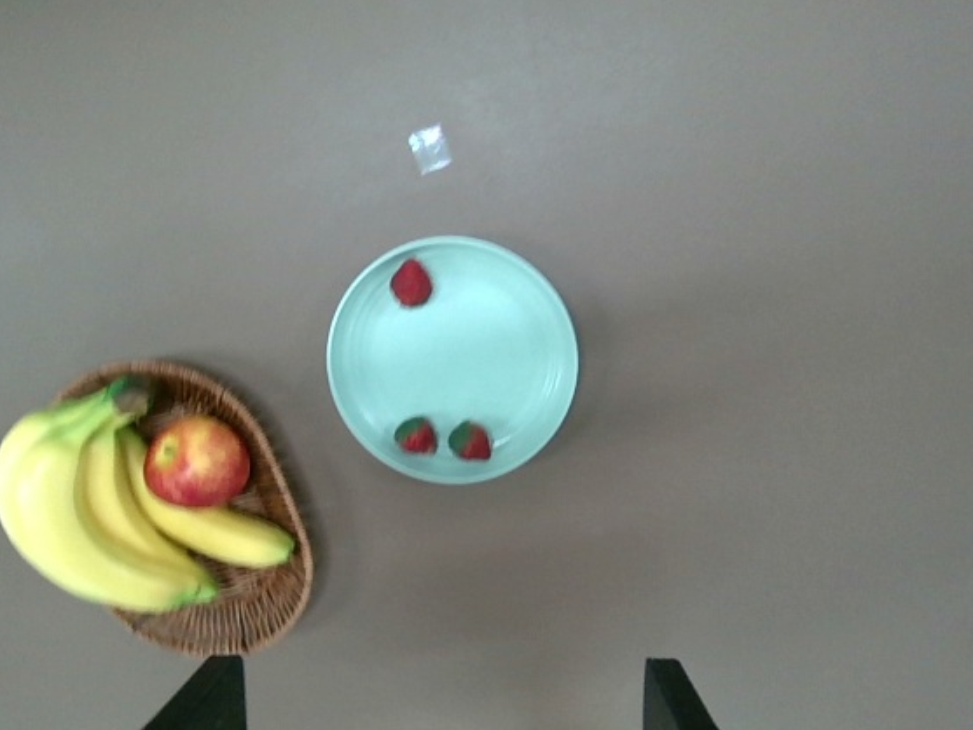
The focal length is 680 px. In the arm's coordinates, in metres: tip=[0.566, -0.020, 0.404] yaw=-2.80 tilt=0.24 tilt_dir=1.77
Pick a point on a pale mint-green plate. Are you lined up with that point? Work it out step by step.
Pale mint-green plate: at (486, 355)
Where the gripper would land: (491, 333)
Error right in the image ≈ -0.004 m
Error up in the image ≈ -0.018 m
Image right, in the arm's axes = (cos(yaw), sin(yaw)) = (cos(-2.80), sin(-2.80)) = (-0.942, -0.335)
Image up, in the arm's axes = (-sin(yaw), cos(yaw)) = (0.335, -0.942)
Move = error right · image right + error up · image up = -0.004 · (-0.942, -0.335) + (-0.018) · (0.335, -0.942) = (-0.002, 0.018) m
Goal = tip + move = (0.566, -0.020) + (-0.002, 0.018) = (0.564, -0.002) m
Length of the move = √((-0.002)² + 0.018²) = 0.018 m
Lined up (within 0.02 m)? 0.018 < 0.02, so yes
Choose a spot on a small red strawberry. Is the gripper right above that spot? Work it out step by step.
Small red strawberry: at (411, 285)
Where the gripper would land: (491, 333)
Error right in the image ≈ -0.059 m
Error up in the image ≈ 0.043 m
Image right, in the arm's axes = (cos(yaw), sin(yaw)) = (cos(-2.80), sin(-2.80)) = (-0.942, -0.335)
Image up, in the arm's axes = (-sin(yaw), cos(yaw)) = (0.335, -0.942)
Move = error right · image right + error up · image up = -0.059 · (-0.942, -0.335) + 0.043 · (0.335, -0.942) = (0.070, -0.021) m
Goal = tip + move = (0.566, -0.020) + (0.070, -0.021) = (0.636, -0.041) m
Length of the move = √(0.070² + (-0.021)²) = 0.073 m
Lined up (within 0.02 m)? 0.073 ≥ 0.02, so no
